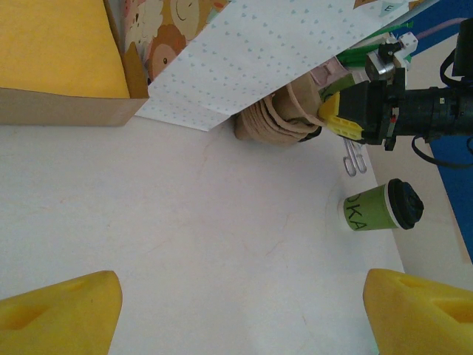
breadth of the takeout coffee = 7.5 centimetres.
